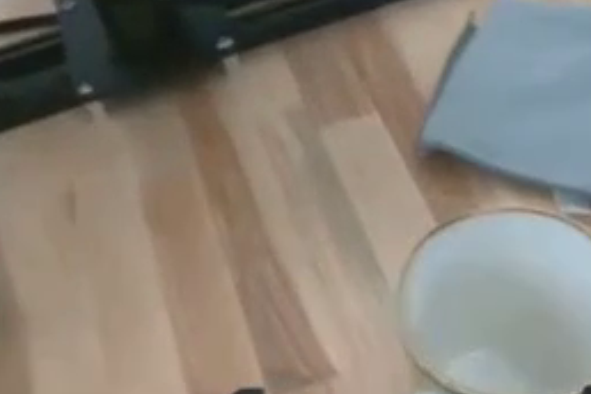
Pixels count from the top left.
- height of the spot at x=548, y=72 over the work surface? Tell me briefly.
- Its height is 17 mm.
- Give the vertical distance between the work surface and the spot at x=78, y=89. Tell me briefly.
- It's 23 mm up.
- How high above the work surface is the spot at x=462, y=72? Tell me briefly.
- Its height is 19 mm.
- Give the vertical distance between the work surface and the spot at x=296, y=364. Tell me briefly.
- It's 0 mm up.
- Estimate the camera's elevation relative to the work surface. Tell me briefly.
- The camera is at 381 mm.
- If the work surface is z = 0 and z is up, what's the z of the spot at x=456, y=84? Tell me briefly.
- Its height is 18 mm.
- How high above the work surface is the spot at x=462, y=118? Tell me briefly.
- It's 17 mm up.
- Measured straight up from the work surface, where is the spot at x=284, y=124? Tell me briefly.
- Its height is 0 mm.
